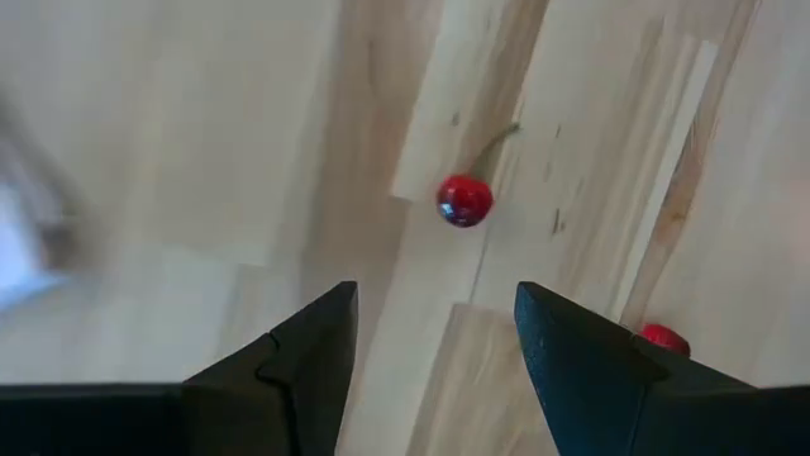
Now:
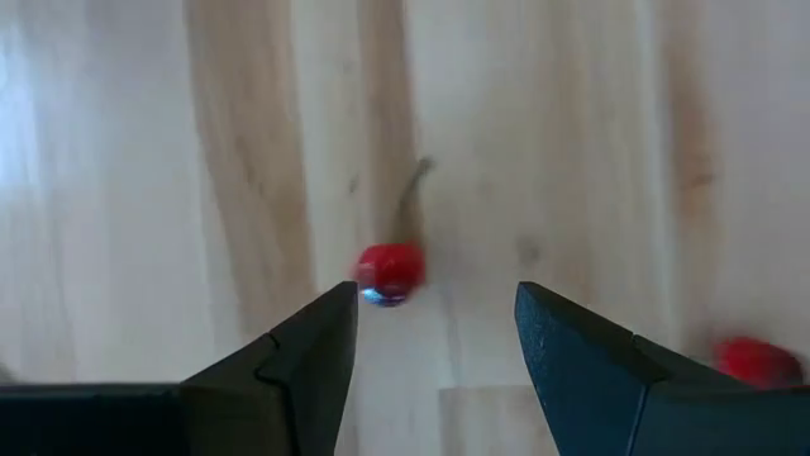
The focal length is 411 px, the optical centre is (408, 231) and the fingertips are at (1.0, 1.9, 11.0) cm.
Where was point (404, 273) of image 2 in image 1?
[475, 205]
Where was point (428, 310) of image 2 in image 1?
[473, 238]
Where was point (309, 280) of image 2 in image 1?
[388, 182]
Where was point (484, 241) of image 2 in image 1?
[532, 203]
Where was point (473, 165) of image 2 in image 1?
[548, 143]
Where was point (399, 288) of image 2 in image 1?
[468, 213]
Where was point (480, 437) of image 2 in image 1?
[467, 346]
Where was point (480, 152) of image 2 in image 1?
[556, 136]
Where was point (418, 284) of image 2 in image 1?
[481, 216]
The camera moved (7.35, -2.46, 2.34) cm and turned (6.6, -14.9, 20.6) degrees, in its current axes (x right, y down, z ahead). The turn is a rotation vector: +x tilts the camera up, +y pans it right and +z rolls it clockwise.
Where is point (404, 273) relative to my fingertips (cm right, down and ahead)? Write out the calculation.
In image 1: (475, 205)
Lens distortion: small
With the camera's turn undone = (475, 205) rotated by (-6.6, 14.9, -20.6) degrees = (583, 208)
Disparity in x = 583 - 404 = 179 px
Pixels from centre = 583 - 408 = 175 px
Depth = (focal length * move right - pixels from centre * move ahead) / disparity = (411 * 7.35 - 175 * 2.34) / 179 = (3020.85 - 409.5) / 179 = 2611.35 / 179 = 14.6 cm
Right of the camera = (x - centre x) * depth / focal length = (404 - 408) * 14.6 / 411 = -0.1 cm
Down from the camera = (y - centre y) * depth / focal length = (273 - 231) * 14.6 / 411 = 1.5 cm
From the fingertips = (right, down, depth) - fingertips = (-0.1, 1.5, 14.6) - (1.0, 1.9, 11.0) = (-1.1, -0.4, 3.6) cm
Between the fingers? no
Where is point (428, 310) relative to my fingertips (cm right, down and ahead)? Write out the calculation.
In image 1: (473, 238)
Lens distortion: small
With the camera's turn undone = (473, 238) rotated by (-6.6, 14.9, -20.6) degrees = (595, 242)
Disparity in x = 595 - 428 = 167 px
Pixels from centre = 595 - 408 = 187 px
Depth = (focal length * move right - pixels from centre * move ahead) / disparity = (411 * 7.35 - 187 * 2.34) / 167 = (3020.85 - 437.58) / 167 = 2583.27 / 167 = 15.5 cm
Right of the camera = (x - centre x) * depth / focal length = (428 - 408) * 15.5 / 411 = 0.8 cm
Down from the camera = (y - centre y) * depth / focal length = (310 - 231) * 15.5 / 411 = 3.0 cm
From the fingertips = (right, down, depth) - fingertips = (0.8, 3.0, 15.5) - (1.0, 1.9, 11.0) = (-0.2, 1.1, 4.5) cm
Between the fingers? no
